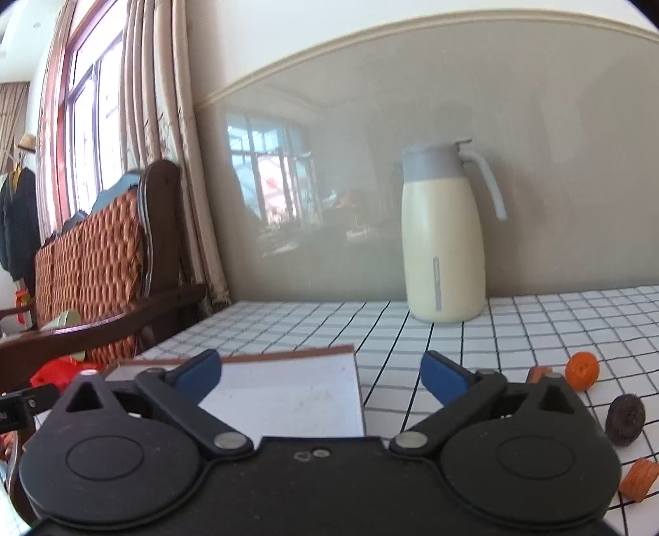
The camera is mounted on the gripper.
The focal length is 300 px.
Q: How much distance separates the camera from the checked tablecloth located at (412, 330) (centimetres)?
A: It's 44.2 centimetres away.
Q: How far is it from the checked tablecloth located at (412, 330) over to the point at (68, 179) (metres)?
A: Estimated: 2.188 metres.
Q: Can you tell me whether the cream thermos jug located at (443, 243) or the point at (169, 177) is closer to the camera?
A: The cream thermos jug located at (443, 243), I think.
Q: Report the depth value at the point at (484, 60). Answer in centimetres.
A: Looks like 40.7 centimetres.
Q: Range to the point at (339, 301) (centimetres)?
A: 67.0 centimetres or so.
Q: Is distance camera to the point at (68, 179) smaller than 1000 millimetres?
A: no
